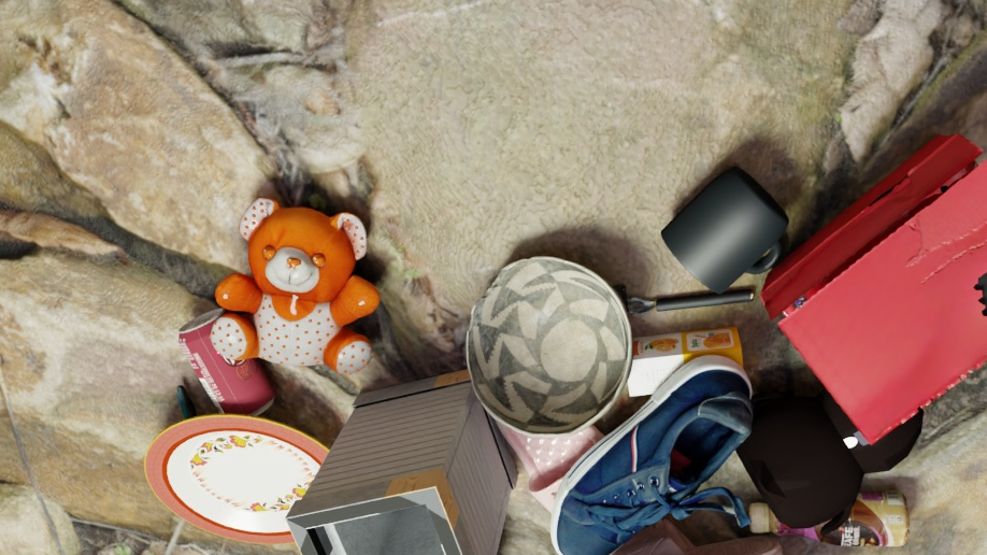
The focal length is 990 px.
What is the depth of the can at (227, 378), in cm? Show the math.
Opposite edges: (197, 317), (259, 414)
Physical size ≈ 12.4 cm
Size in the image = √((259 - 197)² + (414 - 317)²) = 115 px
Distance = focal length × physical size / size in the image = 990 × 12.4 / 115 = 106.7 cm
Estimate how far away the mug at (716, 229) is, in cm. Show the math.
Opposite edges: (769, 194), (690, 274)
Physical size ≈ 10.8 cm
Size in the image = √((769 - 690)² + (274 - 194)²) = 112 px
Distance = focal length × physical size / size in the image = 990 × 10.8 / 112 = 95.5 cm
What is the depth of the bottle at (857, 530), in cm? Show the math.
Opposite edges: (749, 525), (908, 518)
Physical size ≈ 17.4 cm
Size in the image = √((908 - 749)² + (525 - 518)²) = 159 px
Distance = focal length × physical size / size in the image = 990 × 17.4 / 159 = 108.3 cm
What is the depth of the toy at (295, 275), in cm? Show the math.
Opposite edges: (295, 207), (295, 366)
Physical size ≈ 16.0 cm
Size in the image = 366 - 207 = 159 px
Distance = focal length × physical size / size in the image = 990 × 16.0 / 159 = 99.6 cm
